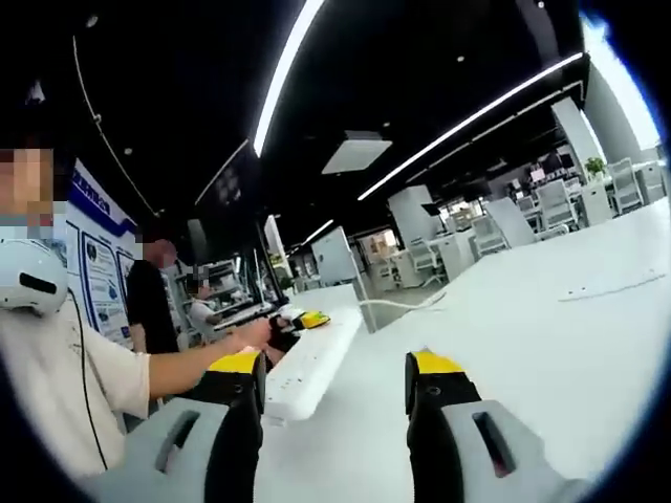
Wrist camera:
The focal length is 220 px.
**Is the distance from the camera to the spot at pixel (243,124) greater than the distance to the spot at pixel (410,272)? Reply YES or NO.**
NO.

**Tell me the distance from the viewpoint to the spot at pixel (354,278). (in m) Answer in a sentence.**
That's 2.46 metres.

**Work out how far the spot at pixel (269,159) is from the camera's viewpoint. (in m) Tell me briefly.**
Looks like 3.04 metres.

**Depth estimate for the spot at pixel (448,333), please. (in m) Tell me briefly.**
Around 0.40 metres.

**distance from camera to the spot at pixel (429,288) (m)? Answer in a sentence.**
It's 3.77 metres away.

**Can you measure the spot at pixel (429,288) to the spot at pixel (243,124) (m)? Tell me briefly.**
Approximately 3.92 metres.

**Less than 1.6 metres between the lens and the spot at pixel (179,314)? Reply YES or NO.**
NO.

